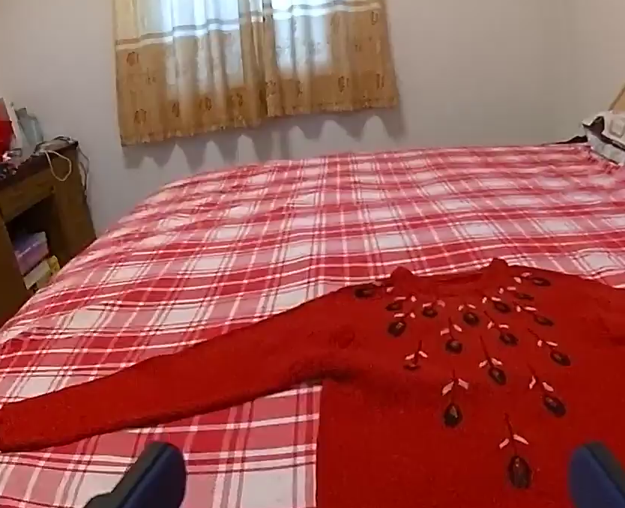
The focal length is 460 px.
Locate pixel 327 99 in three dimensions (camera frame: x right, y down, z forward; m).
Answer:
(0.058, -0.793, 2.246)

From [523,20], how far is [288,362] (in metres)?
2.394

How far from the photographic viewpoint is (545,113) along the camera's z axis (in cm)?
223.2

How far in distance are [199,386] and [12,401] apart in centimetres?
26.2

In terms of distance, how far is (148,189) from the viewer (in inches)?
97.18

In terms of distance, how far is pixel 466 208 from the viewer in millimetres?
895

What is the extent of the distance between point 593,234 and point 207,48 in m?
2.047

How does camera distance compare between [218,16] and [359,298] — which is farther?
[218,16]

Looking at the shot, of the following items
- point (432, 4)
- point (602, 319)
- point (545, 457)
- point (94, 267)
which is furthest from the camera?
point (432, 4)

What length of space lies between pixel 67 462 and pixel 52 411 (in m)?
0.091

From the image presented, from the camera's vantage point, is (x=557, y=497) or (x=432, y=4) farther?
(x=432, y=4)

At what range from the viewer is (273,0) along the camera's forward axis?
2.063 metres

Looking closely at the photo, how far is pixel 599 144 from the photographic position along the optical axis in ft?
4.375

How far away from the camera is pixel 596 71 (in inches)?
70.36

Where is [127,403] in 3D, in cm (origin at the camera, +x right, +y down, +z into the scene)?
(-20.3, 15.2, 44.3)

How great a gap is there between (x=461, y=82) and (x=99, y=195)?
2103 mm

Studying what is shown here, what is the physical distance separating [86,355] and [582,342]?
614mm

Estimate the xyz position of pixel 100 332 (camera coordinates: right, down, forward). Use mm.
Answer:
(-310, 103, 606)

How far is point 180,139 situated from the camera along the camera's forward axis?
2371 mm

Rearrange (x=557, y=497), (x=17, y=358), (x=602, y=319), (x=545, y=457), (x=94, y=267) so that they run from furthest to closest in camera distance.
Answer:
(x=94, y=267) → (x=17, y=358) → (x=602, y=319) → (x=545, y=457) → (x=557, y=497)

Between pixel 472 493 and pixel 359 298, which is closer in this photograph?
pixel 472 493

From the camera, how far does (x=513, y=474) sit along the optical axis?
0.983 feet

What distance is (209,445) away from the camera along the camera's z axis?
15.25 inches
